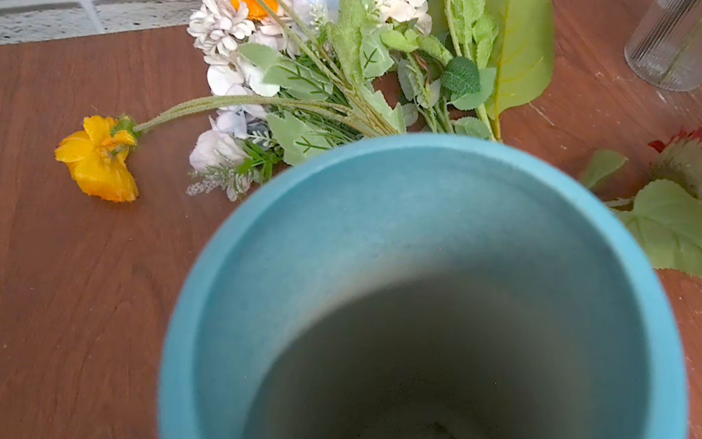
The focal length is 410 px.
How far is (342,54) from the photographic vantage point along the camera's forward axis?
28.1 cm

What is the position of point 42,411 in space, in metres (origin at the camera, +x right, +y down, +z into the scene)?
(-0.169, 0.100, 0.270)

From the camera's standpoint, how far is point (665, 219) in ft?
0.835

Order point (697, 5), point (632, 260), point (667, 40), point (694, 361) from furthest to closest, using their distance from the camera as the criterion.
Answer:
point (667, 40), point (697, 5), point (694, 361), point (632, 260)

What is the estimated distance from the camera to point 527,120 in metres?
0.360

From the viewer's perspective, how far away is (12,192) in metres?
0.344

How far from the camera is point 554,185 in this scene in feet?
0.219

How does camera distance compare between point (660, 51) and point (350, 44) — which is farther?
point (660, 51)

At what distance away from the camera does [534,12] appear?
0.315 m

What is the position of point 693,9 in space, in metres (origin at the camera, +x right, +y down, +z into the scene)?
(0.320, -0.184, 0.322)

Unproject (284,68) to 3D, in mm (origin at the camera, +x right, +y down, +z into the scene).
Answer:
(-45, -99, 295)

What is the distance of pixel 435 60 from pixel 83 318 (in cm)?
30.7

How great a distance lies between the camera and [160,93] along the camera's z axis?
0.389m

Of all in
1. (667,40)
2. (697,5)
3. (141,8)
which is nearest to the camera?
(697,5)

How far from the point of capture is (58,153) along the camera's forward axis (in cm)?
32.5

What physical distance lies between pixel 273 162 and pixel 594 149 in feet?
0.921

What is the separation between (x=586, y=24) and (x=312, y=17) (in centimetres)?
34.0

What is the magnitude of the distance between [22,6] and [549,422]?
1.726 ft

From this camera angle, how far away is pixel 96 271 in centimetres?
30.9

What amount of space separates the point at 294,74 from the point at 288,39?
2.4 centimetres

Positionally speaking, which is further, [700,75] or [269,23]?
[700,75]

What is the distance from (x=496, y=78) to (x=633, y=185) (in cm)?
15.1

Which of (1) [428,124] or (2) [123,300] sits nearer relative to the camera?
(2) [123,300]
